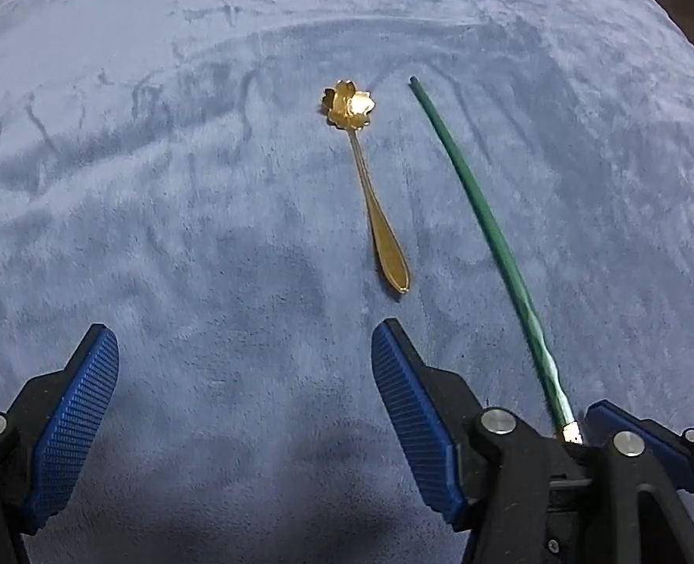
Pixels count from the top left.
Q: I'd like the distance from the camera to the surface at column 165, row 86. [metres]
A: 0.233 meters.
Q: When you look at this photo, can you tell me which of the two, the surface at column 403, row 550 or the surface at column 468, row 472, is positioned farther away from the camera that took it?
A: The surface at column 403, row 550.
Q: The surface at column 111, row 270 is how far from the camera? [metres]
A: 0.178 meters.
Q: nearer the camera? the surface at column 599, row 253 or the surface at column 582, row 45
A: The surface at column 599, row 253.
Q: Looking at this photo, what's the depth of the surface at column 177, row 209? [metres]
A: 0.198 meters.
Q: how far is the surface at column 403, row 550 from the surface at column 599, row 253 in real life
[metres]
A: 0.165 meters.
